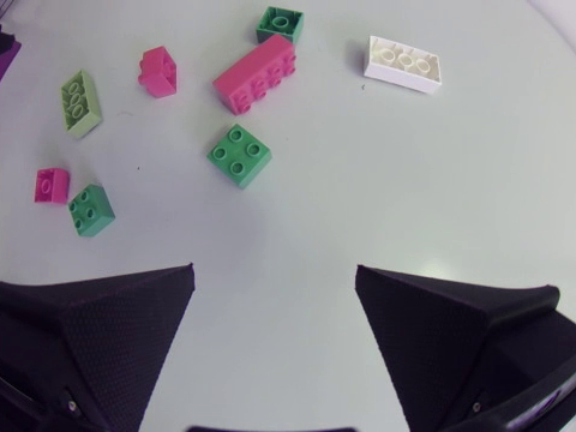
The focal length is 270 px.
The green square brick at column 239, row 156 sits 18 centimeters from the camera.
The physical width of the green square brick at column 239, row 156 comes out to 3 centimeters.
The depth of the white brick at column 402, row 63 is 18 centimeters.
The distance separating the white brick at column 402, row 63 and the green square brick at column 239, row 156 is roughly 15 centimeters.
